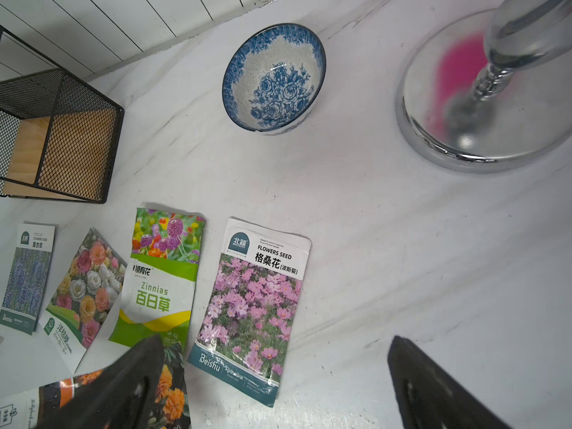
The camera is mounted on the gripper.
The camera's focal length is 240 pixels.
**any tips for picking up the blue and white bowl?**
Grip it gently by the rim and keep it level, since it looks like it could chip or break.

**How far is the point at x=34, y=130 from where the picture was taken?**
Approximately 446 millimetres.

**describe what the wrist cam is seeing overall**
Several flower seed packets are spread over the left and middle of a pale tabletop, with a blue and white floral bowl above them. A black mesh organizer sits at the upper left and a shiny round metal base is at the upper right. Dark gripper fingers show at the bottom edge.

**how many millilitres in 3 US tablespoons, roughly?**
About 44 mL, since one US tablespoon is roughly 14.8 mL.

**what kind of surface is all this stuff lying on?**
White surface with grey marble-like veining

